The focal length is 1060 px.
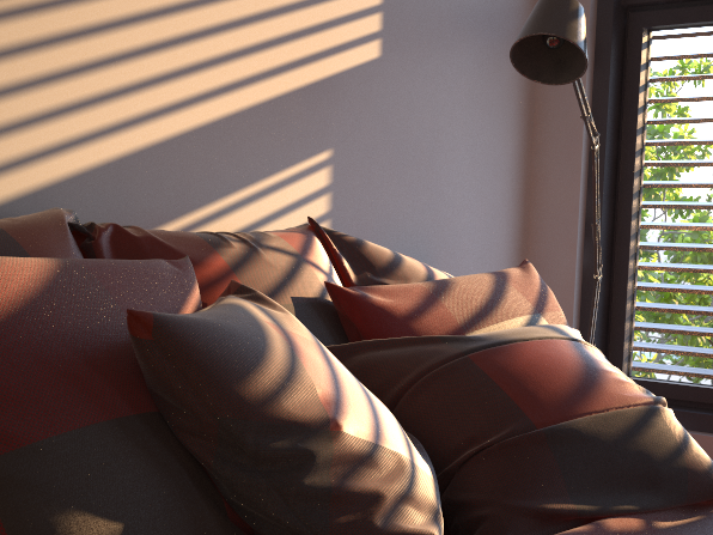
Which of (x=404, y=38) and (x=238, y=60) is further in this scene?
(x=404, y=38)

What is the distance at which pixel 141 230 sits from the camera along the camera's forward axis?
2039 mm

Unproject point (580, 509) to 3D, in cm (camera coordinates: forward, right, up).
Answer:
(173, 37, -40)

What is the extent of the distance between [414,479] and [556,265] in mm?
2131

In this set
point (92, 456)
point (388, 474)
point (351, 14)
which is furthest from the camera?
point (351, 14)

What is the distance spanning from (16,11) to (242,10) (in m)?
0.61

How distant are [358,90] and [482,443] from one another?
137cm

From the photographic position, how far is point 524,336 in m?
2.05

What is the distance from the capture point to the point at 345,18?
2846 mm

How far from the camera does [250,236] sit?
2.26 meters

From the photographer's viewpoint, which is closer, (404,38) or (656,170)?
(404,38)

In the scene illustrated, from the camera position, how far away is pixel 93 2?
2.22 meters

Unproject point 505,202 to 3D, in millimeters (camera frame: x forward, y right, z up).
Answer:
(3543, 498, 215)

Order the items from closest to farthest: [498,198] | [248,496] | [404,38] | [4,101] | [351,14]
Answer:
[248,496] → [4,101] → [351,14] → [404,38] → [498,198]

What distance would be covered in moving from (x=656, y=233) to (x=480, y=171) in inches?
26.3

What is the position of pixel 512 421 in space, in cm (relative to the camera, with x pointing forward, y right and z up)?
(181, 27, -27)

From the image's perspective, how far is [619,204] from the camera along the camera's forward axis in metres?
3.60

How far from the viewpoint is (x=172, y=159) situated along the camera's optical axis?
2.40 meters

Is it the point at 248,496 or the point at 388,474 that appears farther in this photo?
the point at 388,474

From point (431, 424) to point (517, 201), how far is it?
185 centimetres

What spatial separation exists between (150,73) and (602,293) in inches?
73.5

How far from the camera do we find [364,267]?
8.23 ft

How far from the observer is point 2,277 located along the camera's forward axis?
1.45 metres
